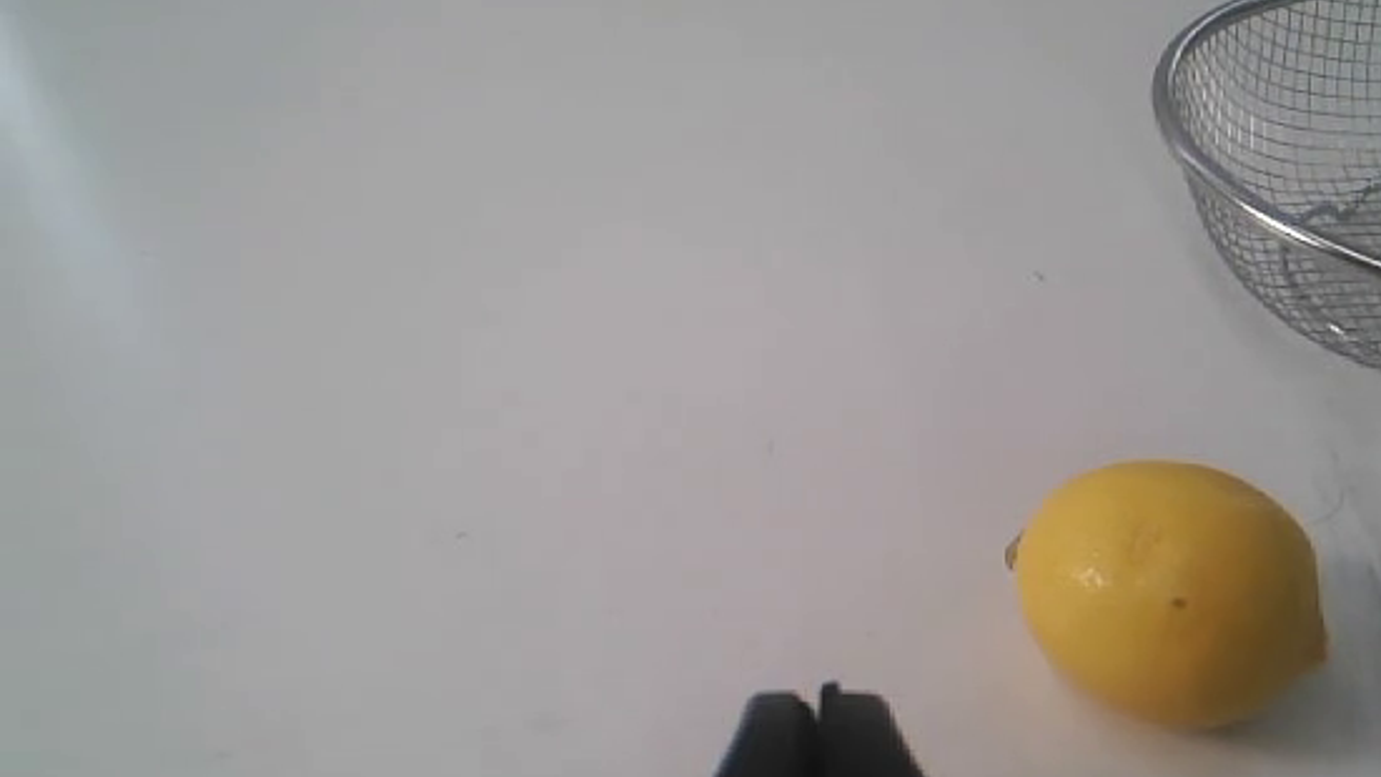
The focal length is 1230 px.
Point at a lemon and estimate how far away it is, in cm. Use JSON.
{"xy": [1166, 577], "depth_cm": 23.7}
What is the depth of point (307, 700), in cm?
27.5
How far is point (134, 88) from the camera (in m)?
0.522
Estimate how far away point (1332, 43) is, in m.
0.434
